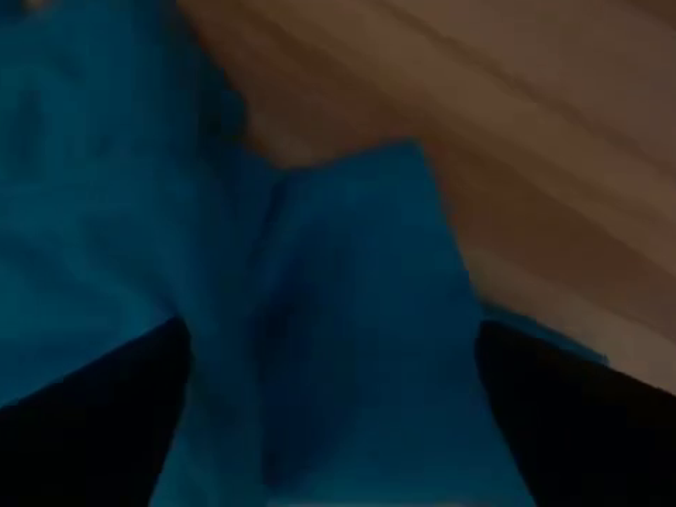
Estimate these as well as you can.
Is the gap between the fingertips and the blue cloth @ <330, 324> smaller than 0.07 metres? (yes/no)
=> yes
